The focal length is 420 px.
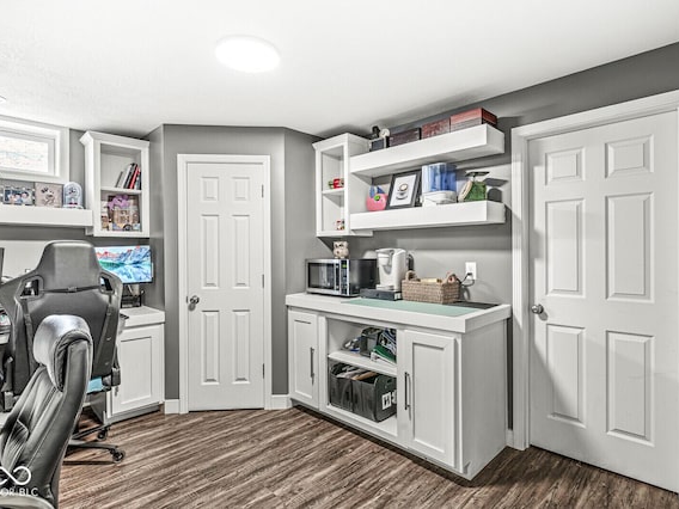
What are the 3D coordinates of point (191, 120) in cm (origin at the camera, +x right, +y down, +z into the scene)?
(-113, -103, 327)

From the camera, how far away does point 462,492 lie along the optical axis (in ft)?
7.28

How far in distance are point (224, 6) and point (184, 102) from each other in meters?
1.24

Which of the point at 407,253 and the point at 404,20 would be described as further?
the point at 407,253

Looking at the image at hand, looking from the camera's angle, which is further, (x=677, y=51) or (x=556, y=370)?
(x=556, y=370)

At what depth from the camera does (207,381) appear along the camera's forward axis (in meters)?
3.39

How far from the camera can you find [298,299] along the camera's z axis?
334cm

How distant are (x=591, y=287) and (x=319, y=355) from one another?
6.10ft

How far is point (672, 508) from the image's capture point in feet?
6.62

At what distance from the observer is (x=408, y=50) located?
214 cm

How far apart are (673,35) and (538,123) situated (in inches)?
28.5

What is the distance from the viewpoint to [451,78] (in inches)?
97.5

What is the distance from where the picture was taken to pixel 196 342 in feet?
11.1

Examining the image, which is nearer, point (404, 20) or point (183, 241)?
point (404, 20)

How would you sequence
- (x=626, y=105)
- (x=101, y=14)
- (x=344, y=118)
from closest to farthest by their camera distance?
1. (x=101, y=14)
2. (x=626, y=105)
3. (x=344, y=118)

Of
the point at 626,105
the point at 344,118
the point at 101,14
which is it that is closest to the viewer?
the point at 101,14

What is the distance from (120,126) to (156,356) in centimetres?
185

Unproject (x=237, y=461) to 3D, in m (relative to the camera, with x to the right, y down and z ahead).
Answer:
(-0.62, 1.26, 2.58)

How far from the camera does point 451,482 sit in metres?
2.32

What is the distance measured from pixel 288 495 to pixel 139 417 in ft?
5.40

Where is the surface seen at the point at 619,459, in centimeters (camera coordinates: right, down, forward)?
(156, 114, 231)

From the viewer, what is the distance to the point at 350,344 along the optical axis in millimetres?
3255

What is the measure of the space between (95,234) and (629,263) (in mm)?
3705
